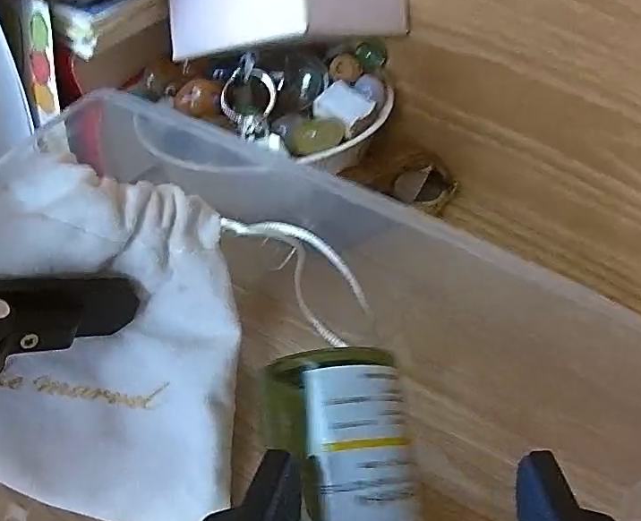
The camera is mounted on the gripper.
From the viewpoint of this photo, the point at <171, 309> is 16.0 cm away.
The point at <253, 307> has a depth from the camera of 19.8 cm.
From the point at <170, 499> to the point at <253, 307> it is 7.5 cm.
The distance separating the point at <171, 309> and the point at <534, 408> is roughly 11.7 cm.
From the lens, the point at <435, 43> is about 22.9 cm away.
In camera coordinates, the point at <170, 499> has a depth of 15.2 cm.
